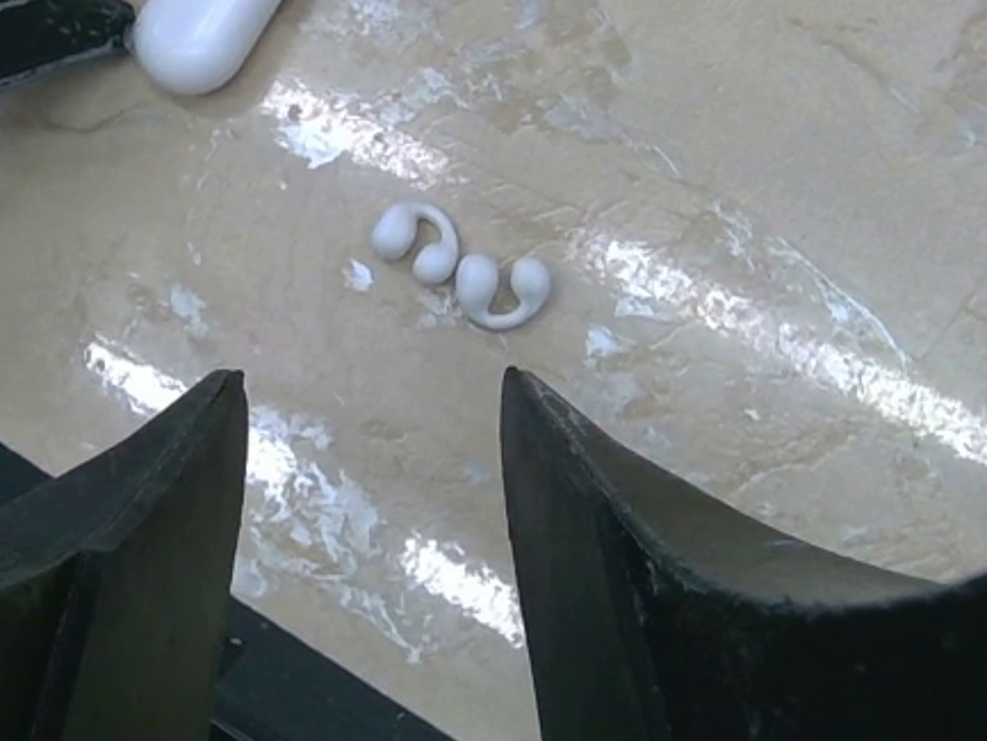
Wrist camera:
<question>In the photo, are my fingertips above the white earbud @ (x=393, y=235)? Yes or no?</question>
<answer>No.</answer>
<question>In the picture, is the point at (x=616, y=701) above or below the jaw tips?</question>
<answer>Below.</answer>
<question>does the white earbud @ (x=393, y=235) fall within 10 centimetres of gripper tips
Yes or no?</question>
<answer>No.</answer>
